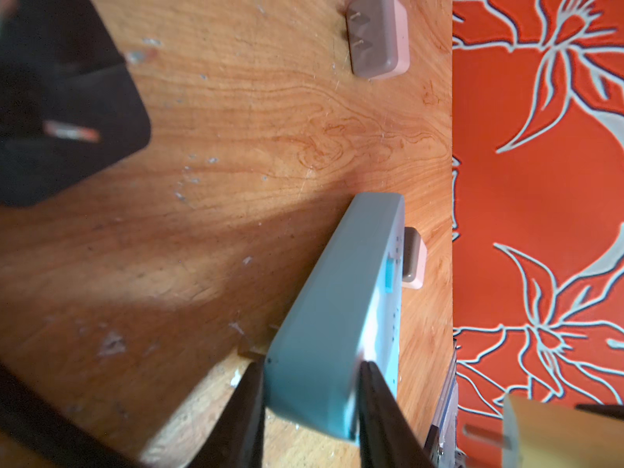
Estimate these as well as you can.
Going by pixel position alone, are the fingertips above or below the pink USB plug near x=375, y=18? below
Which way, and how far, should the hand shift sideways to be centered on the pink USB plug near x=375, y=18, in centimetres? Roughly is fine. 4 cm right
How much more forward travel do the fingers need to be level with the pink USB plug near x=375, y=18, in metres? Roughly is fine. 0.12 m
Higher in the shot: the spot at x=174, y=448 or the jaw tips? the jaw tips
